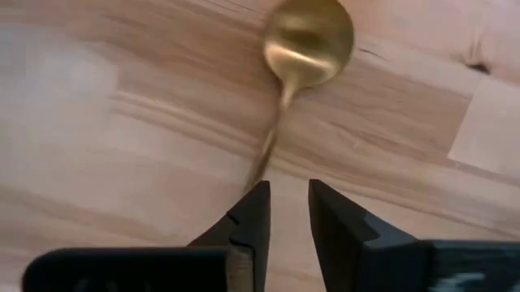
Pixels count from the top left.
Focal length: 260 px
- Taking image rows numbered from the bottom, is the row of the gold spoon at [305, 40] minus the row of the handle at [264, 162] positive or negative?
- Positive.
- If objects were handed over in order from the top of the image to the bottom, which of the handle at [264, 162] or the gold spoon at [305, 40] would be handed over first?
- The gold spoon.
